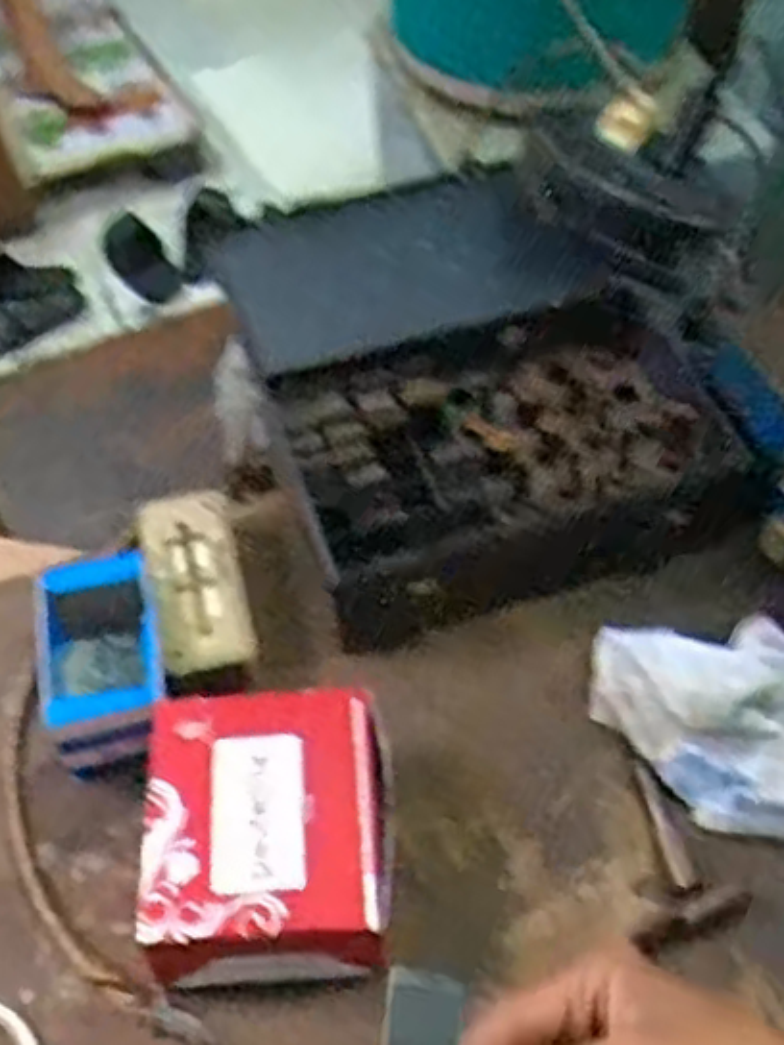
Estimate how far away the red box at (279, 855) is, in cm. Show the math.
Edge pixels: (262, 692), (262, 985)
True size: about 16.3 cm
Size in pixels = 985 - 692 = 293 px
Focal length: about 1180 px
Depth = focal length * true size / size in pixels = 1180 * 16.3 / 293 = 65.6 cm
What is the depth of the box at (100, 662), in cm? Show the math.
Edge pixels: (81, 558), (112, 766)
True size: about 13.3 cm
Size in pixels = sqrt((112 - 81)^2 + (766 - 558)^2) = 210 px
Depth = focal length * true size / size in pixels = 1180 * 13.3 / 210 = 74.7 cm
